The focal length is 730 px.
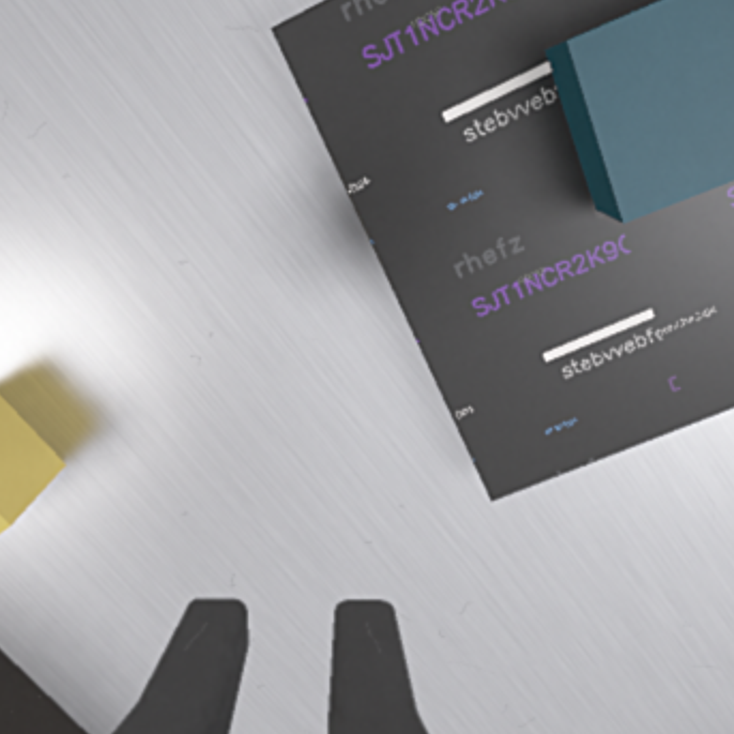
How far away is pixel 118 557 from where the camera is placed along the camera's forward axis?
0.277 metres

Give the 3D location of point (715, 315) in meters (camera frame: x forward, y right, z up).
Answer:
(0.216, 0.103, 0.015)

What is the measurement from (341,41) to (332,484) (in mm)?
148

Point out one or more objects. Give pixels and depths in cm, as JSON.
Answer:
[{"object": "block", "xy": [677, 95], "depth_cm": 17.2}, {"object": "box", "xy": [715, 272], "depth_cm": 21.2}]

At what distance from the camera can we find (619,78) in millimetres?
172

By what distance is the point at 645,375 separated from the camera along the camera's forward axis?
0.733 ft

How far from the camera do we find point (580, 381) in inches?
8.84

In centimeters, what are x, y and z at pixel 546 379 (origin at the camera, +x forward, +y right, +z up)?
(22.5, 5.5, -0.4)

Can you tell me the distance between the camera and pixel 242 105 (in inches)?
8.71

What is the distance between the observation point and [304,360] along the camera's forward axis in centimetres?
24.8

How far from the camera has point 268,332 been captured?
0.805 ft

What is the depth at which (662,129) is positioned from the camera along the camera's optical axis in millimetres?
175
